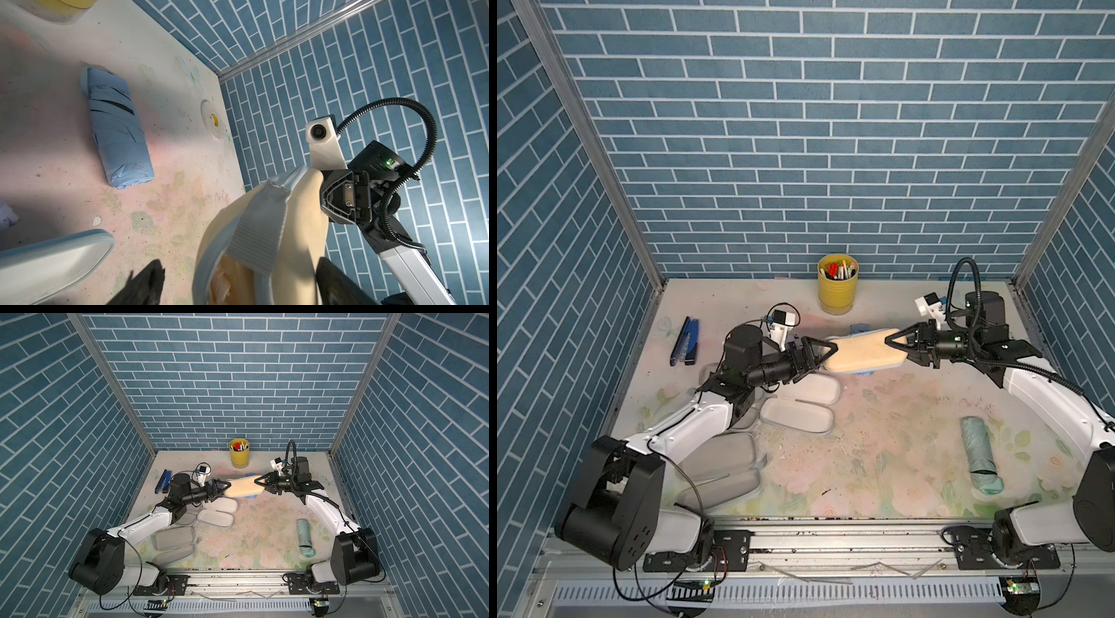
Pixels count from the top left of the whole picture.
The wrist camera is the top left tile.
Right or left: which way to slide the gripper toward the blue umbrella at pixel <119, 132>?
left
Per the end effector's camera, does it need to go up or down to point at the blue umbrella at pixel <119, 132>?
up
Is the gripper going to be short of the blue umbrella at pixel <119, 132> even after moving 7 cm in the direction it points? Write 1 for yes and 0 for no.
1
